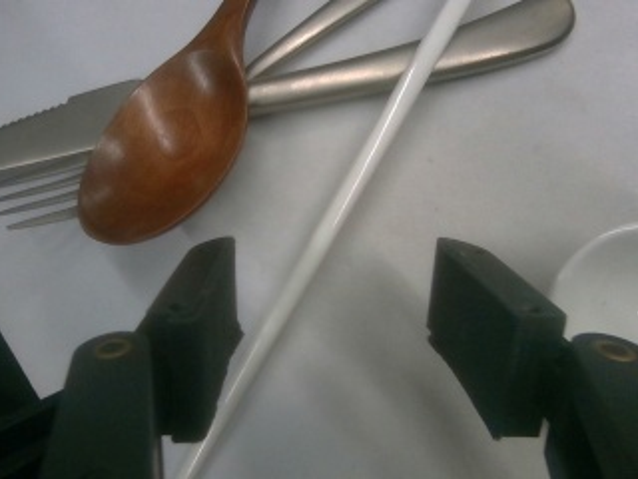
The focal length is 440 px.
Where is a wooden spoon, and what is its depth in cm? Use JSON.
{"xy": [166, 148], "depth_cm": 12.3}
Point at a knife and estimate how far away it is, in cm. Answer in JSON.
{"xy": [499, 40], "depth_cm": 13.4}
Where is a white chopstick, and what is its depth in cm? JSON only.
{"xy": [431, 46], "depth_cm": 13.4}
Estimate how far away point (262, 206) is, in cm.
13.9
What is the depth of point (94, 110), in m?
0.145
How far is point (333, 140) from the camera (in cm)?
14.0
